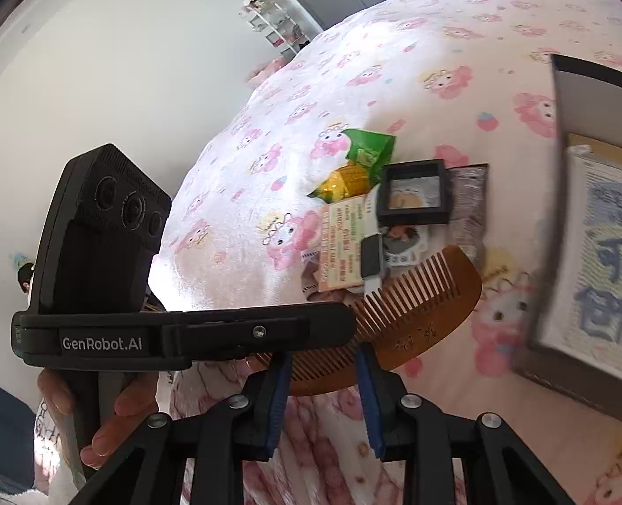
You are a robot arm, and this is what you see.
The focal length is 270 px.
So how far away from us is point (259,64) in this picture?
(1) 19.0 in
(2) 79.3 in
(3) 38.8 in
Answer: (2) 79.3 in
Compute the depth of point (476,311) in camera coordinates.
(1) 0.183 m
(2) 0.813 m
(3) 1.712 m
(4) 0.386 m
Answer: (1) 0.183 m
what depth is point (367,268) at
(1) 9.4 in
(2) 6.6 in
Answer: (1) 9.4 in
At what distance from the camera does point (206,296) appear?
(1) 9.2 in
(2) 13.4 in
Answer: (2) 13.4 in
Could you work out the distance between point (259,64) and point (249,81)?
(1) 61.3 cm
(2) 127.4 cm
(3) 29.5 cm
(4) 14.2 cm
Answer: (3) 29.5 cm
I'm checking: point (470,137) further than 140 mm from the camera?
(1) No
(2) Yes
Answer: (2) Yes
